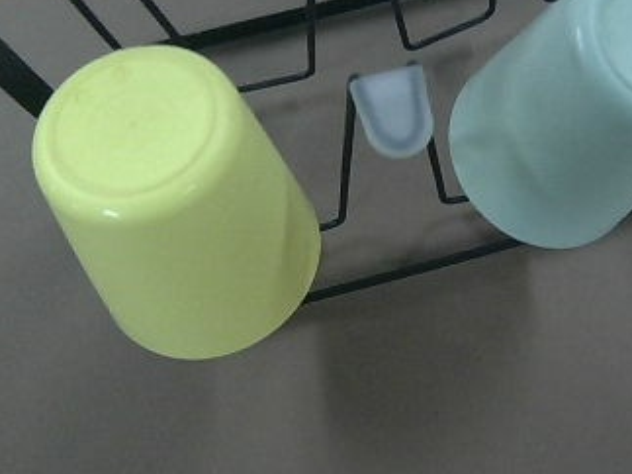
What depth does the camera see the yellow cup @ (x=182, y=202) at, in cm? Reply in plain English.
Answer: The yellow cup @ (x=182, y=202) lies at roughly 23.1 cm from the camera.
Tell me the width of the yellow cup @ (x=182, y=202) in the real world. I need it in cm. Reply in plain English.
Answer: The physical width of the yellow cup @ (x=182, y=202) comes out to 6.1 cm.
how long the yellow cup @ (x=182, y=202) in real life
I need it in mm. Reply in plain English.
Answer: Judging from the image, the yellow cup @ (x=182, y=202) is about 95 mm long.
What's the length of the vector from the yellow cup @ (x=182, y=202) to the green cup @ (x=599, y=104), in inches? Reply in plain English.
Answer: In the real scene, the yellow cup @ (x=182, y=202) and the green cup @ (x=599, y=104) are separated by 4.3 in, point to point.
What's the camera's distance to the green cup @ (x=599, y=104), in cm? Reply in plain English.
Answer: In this image, the depth of the green cup @ (x=599, y=104) is roughly 23.7 cm.
